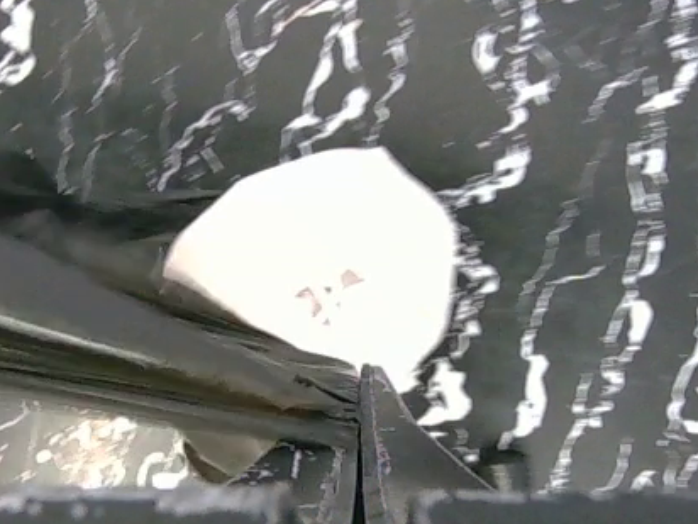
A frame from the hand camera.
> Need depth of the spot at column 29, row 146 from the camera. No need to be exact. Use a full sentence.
The spot at column 29, row 146 appears at a camera distance of 43cm.
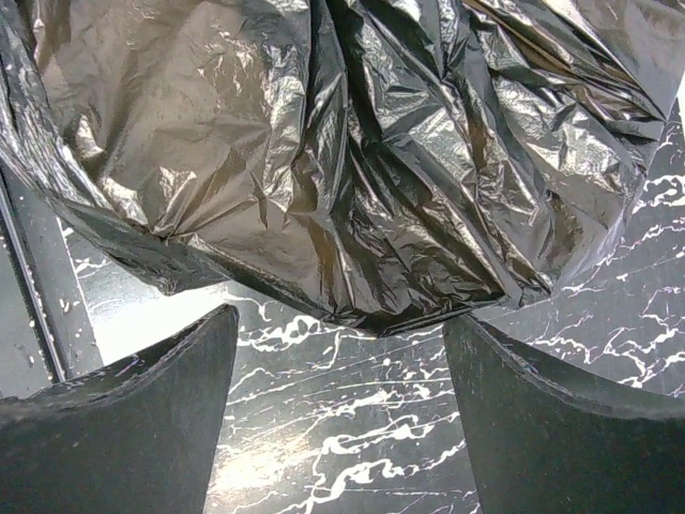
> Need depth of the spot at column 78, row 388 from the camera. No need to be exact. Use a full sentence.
The spot at column 78, row 388 appears at a camera distance of 8cm.
